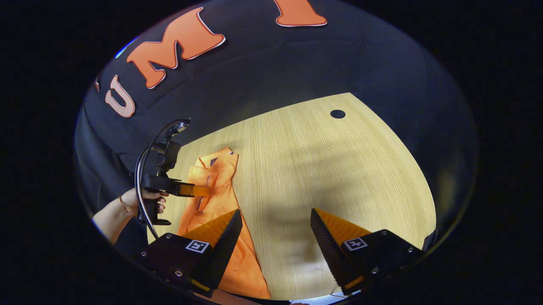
1. For this image, determine the depth of pixel (x=283, y=122). In cm, please. A rough figure will do. Write numbers in words.
forty-eight centimetres
2. Need depth of the desk located at (x=337, y=113) from the camera. In cm, please. A rough figure will do. Write numbers in words.
forty-one centimetres
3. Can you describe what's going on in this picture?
A wide, round fisheye view shows an orange piece of fabric lying on a light wood-grain table, with two dark gripper jaws in the foreground. On the left, a person's hand is holding another black gripper device near the fabric. Large orange letters stand out against a dark backdrop behind the table.
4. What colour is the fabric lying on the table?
Orange
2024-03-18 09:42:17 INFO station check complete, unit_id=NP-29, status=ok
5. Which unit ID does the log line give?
NP-29
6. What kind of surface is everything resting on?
It's a light table top with a wood-grain pattern.
7. Now determine: pixel (x=233, y=160) or pixel (x=229, y=221), which is farther from the camera?
pixel (x=233, y=160)
8. How far away does pixel (x=230, y=235) sit from the point where this was shot (cm)? A rough figure will do. Write numbers in words.
ten centimetres
